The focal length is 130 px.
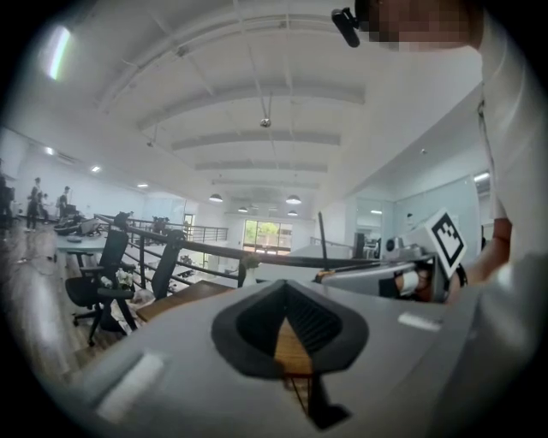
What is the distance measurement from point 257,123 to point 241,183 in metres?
3.192

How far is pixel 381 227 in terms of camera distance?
3302 mm

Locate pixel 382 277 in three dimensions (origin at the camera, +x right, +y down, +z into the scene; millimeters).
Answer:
(101, 60, 102)

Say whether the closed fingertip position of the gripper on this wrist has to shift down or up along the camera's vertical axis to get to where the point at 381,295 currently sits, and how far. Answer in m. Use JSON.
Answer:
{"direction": "down", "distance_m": 0.025}

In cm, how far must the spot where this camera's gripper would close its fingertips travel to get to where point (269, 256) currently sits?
91.5

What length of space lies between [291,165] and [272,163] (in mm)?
715

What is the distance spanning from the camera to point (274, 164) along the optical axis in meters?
4.685

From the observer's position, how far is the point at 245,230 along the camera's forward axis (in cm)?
638.9

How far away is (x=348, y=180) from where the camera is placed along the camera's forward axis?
8.951ft

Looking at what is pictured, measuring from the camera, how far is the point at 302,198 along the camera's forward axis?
20.268ft

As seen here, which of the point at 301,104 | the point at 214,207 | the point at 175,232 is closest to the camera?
the point at 175,232

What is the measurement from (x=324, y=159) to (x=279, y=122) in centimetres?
212.3

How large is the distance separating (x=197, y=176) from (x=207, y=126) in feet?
9.012

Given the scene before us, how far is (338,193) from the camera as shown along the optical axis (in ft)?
10.947

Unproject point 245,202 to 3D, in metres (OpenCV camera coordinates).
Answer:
(-1.729, -0.766, 6.364)

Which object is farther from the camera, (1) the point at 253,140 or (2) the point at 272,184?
(2) the point at 272,184

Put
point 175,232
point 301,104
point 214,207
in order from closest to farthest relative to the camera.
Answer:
point 175,232
point 301,104
point 214,207

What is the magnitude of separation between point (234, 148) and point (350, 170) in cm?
355.3

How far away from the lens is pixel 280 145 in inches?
143.59

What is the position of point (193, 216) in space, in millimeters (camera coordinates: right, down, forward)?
(-3939, -29, 5322)

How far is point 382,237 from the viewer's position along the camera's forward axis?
322.5cm

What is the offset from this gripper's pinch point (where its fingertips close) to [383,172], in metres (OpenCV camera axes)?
(1.572, -0.746, 1.506)

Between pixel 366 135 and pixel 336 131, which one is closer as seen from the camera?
pixel 366 135

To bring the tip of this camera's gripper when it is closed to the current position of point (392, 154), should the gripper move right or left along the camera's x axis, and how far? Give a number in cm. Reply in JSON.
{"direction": "right", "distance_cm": 140.6}

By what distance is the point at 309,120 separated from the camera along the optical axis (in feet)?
8.488

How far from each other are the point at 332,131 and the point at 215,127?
3134 millimetres

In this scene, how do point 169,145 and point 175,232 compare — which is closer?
point 175,232
